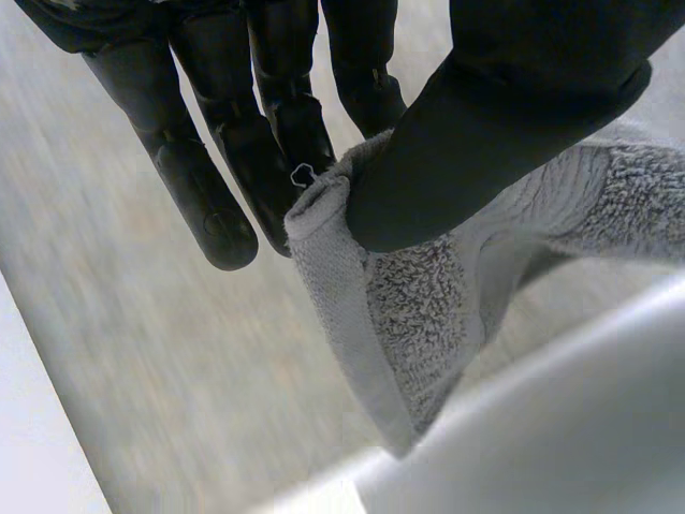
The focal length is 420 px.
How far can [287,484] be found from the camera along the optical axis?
1.782 feet

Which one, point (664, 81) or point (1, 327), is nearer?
point (1, 327)

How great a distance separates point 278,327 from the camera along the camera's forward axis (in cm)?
56.1

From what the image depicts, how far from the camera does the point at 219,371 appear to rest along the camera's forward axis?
0.544m

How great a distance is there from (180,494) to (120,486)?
73 mm

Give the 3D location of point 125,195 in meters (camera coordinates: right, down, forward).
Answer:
(-0.285, -0.080, 0.552)

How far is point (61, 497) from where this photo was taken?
17.98 inches

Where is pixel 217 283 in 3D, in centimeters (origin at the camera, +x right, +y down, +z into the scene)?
(-16.5, 3.5, 55.5)

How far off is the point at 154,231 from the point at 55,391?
22.9 centimetres

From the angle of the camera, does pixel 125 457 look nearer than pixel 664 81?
Yes

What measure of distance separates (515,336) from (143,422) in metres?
0.519

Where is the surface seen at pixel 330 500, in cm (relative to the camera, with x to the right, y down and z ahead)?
(-1.4, 28.4, 48.5)

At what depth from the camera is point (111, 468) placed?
1.690ft

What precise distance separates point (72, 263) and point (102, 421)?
202 mm

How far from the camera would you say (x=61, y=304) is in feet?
1.731

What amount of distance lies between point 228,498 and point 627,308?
2.038 ft

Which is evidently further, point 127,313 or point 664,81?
point 664,81

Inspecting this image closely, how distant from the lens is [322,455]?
1.816 ft

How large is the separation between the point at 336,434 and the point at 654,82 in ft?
2.461

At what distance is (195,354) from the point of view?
0.542 meters

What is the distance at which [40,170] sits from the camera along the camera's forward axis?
544 millimetres
